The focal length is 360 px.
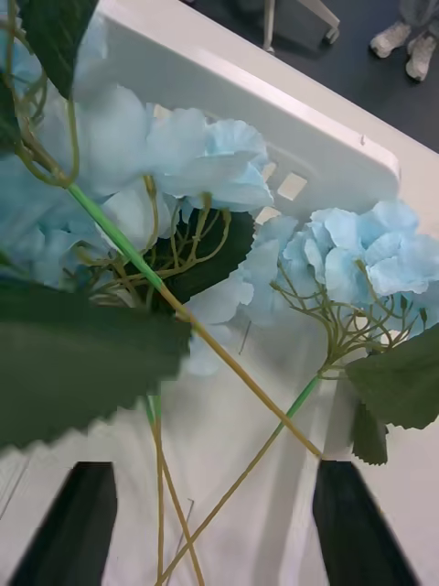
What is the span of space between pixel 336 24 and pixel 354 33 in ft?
0.763

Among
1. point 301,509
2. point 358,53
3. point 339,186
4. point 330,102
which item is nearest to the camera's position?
point 301,509

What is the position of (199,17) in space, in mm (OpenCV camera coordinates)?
(-19, -301, 388)

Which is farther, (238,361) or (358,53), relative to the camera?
(358,53)

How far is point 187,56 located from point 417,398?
21.9 cm

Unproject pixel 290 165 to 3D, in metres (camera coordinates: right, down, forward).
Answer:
(0.050, -0.087, 0.244)

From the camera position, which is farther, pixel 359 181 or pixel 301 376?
pixel 301 376

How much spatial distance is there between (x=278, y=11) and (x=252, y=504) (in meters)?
1.973

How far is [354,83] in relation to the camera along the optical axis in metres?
1.600

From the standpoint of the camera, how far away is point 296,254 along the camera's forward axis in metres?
0.237

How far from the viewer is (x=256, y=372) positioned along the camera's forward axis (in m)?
0.279

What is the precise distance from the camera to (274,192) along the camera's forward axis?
26.9 cm

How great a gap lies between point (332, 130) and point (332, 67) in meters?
1.706

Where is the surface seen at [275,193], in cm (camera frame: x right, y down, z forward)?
(4.4, -7.5, 26.9)

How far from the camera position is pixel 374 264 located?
22.0cm

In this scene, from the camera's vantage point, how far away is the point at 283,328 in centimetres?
29.7

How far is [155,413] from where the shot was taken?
23.9 cm

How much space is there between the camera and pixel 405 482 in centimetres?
29.4

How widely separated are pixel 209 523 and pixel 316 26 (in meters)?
2.032

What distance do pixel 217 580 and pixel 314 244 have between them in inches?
8.86

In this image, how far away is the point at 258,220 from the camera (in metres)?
0.298

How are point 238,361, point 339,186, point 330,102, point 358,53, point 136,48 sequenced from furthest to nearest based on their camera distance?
point 358,53
point 330,102
point 238,361
point 339,186
point 136,48

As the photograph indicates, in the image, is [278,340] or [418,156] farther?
[418,156]
